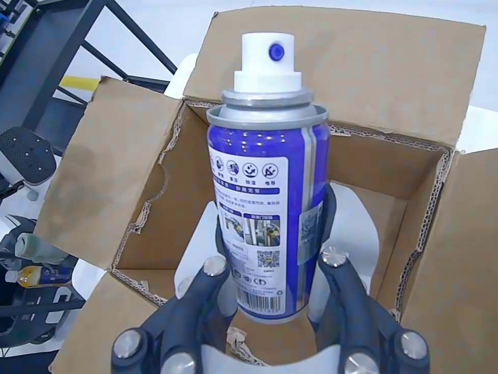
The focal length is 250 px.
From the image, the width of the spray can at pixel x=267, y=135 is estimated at 4.1 centimeters.
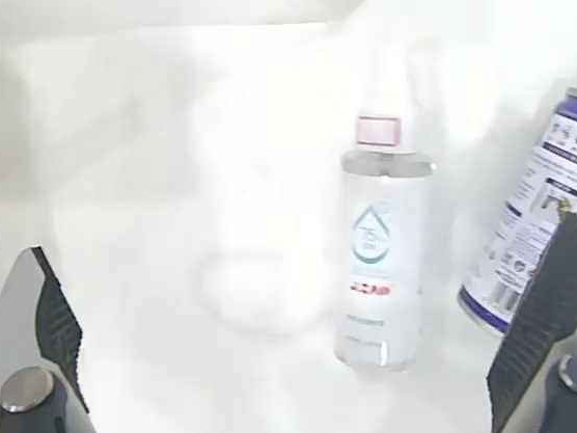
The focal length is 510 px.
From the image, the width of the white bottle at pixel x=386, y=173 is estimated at 3.6 centimeters.
